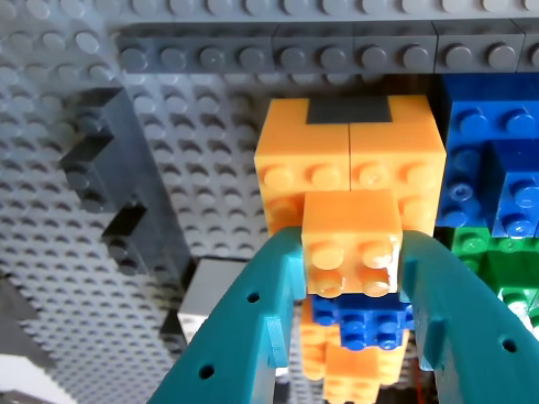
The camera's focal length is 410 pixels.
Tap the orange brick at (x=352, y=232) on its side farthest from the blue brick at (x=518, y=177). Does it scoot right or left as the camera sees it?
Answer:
Right
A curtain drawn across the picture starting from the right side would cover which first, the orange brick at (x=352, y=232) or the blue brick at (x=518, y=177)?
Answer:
The blue brick
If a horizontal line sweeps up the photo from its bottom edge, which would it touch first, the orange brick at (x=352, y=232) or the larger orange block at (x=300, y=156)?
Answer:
The orange brick
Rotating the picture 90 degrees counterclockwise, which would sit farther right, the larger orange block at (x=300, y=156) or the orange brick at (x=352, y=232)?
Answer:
The orange brick
